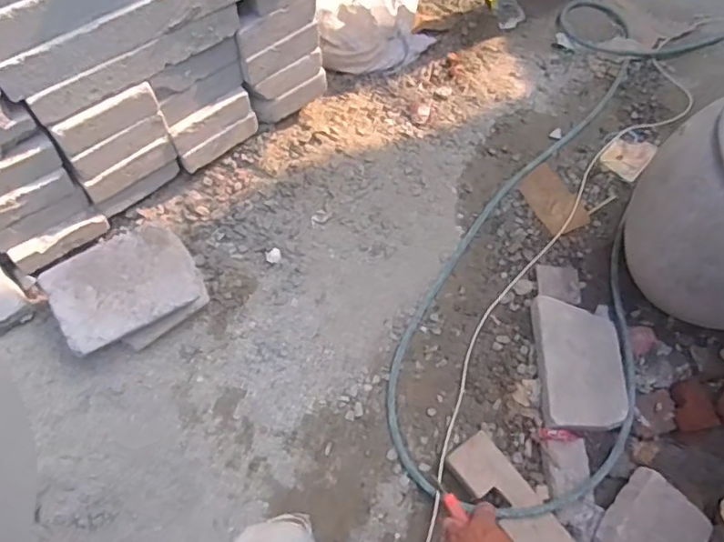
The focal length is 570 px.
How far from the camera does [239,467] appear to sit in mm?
1336

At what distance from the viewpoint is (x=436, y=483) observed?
137.4 cm

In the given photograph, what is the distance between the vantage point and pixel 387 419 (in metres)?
1.43

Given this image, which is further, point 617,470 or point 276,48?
point 617,470

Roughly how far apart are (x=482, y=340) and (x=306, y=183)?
639 mm

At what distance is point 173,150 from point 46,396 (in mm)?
605

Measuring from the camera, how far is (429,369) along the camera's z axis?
150.0 centimetres

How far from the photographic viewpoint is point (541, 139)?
1946mm

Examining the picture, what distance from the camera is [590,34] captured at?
2383 millimetres

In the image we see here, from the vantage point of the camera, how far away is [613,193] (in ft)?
6.06

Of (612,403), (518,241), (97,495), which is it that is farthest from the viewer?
(518,241)

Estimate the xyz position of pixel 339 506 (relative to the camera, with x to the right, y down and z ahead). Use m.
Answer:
(-0.054, 0.557, 1.347)

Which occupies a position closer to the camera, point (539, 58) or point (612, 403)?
point (612, 403)

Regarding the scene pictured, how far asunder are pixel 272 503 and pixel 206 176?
80.9 centimetres

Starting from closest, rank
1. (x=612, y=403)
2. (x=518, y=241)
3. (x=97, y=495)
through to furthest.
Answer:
(x=97, y=495) < (x=612, y=403) < (x=518, y=241)

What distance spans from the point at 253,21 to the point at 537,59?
1423mm

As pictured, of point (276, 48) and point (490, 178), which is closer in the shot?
point (276, 48)

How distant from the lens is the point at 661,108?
210.5 cm

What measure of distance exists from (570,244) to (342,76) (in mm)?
916

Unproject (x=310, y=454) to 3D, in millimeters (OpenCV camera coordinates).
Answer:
(-126, 446, 1383)

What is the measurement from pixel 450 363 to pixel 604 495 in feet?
1.61

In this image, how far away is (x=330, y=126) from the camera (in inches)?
63.86

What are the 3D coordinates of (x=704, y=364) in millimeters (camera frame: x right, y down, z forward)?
(943, 257, 1566)
